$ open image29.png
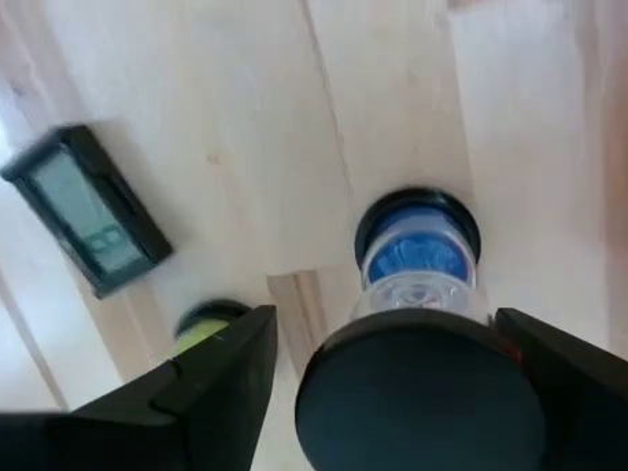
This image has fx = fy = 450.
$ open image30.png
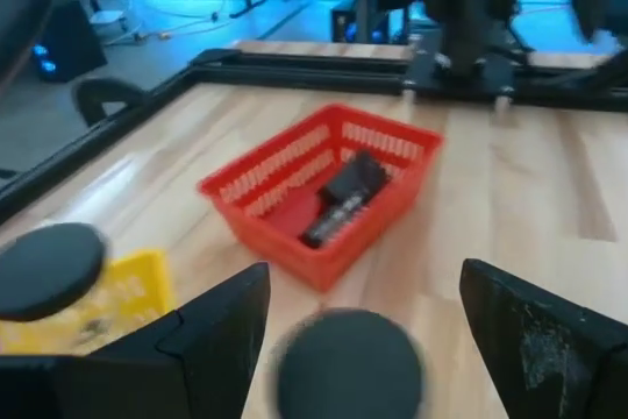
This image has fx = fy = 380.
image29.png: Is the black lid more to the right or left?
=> right
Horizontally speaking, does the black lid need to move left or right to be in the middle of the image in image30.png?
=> right
